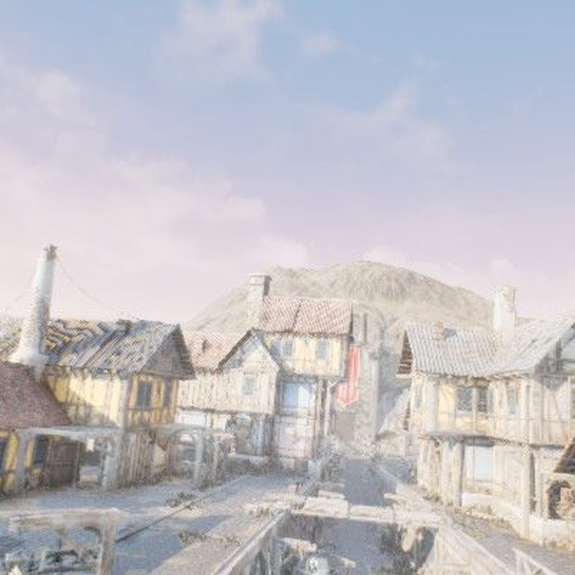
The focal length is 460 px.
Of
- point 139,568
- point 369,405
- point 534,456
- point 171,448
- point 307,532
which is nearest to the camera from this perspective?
point 139,568

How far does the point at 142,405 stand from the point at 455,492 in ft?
56.3

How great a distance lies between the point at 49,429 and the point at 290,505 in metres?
11.4

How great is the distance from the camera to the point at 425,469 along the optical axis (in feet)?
96.1

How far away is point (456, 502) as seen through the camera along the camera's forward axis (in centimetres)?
2249

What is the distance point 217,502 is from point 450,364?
45.0 feet

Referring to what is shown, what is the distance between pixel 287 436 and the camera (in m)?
31.9

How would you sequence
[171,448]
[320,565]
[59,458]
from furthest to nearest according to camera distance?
[171,448] > [59,458] > [320,565]

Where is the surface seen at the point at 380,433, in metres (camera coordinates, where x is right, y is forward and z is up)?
(13.53, 64.16, -21.61)

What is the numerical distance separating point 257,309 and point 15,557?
30.0 m

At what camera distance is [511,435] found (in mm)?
20125

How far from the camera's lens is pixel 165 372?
1036 inches

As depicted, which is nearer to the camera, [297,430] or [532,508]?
[532,508]

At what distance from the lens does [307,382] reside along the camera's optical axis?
3266 centimetres

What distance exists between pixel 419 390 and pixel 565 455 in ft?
34.5

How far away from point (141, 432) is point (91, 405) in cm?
301

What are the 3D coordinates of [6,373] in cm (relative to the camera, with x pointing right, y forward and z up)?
(-1321, 2179, -423)

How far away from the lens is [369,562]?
23.2 m

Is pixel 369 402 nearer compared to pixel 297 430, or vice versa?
pixel 297 430

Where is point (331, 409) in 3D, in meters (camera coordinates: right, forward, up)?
(3.43, 34.28, -9.58)

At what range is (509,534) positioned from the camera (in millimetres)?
18669

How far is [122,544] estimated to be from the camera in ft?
47.2
